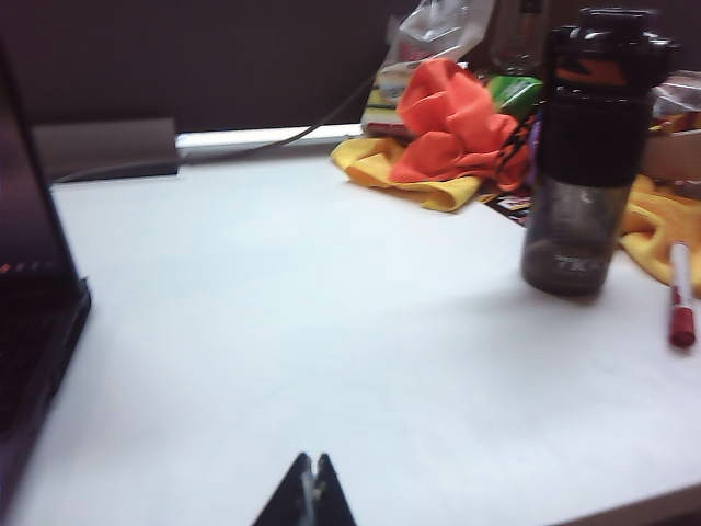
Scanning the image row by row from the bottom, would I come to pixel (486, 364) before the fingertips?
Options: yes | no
no
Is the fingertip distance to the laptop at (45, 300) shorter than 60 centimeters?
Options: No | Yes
Yes
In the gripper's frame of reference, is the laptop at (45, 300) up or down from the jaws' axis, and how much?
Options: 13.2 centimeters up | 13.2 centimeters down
13.2 centimeters down
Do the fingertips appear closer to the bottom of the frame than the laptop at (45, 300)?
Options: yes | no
yes
